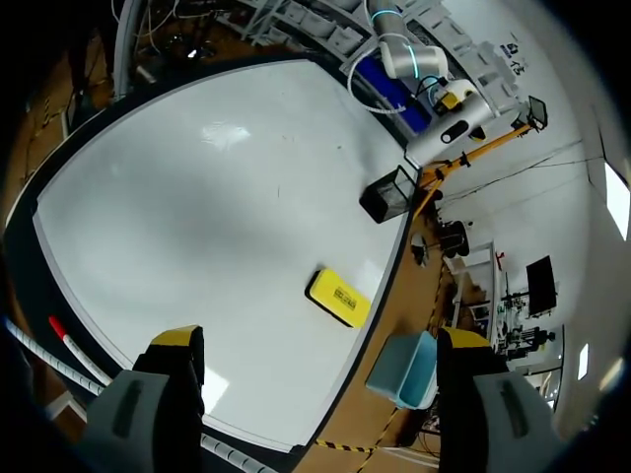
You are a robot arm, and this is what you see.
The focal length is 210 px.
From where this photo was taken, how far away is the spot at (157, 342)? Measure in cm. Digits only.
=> 6.0
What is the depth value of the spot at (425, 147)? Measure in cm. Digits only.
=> 29.6
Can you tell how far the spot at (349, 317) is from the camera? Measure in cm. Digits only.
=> 30.0
